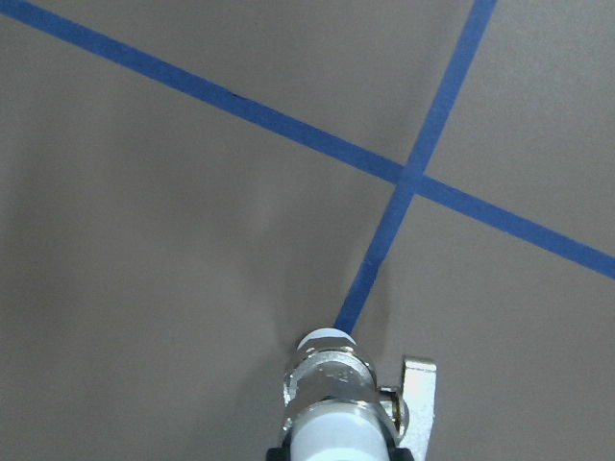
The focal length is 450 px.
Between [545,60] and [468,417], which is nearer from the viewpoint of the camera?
[545,60]

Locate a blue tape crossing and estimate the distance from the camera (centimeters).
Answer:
[411, 177], 22.3 centimeters

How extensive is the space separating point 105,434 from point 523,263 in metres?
0.239

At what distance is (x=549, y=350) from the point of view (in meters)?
0.233

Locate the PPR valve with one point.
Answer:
(334, 395)

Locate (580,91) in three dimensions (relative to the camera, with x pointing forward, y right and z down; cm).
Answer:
(21.8, 13.4, -6.9)

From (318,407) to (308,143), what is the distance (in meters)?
0.126

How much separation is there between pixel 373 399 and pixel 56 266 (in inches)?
6.88

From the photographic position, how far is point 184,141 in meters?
0.223

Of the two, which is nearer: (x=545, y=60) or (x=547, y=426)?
(x=545, y=60)

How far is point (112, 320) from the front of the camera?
233 millimetres

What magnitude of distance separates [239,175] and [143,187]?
4.9 centimetres

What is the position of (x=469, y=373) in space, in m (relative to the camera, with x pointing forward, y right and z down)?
(0.234, 0.085, 0.074)

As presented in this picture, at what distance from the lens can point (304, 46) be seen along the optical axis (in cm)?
21.7

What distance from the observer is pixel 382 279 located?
229 millimetres

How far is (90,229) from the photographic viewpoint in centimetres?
22.8

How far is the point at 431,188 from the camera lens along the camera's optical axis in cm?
22.4

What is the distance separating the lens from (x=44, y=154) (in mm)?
224
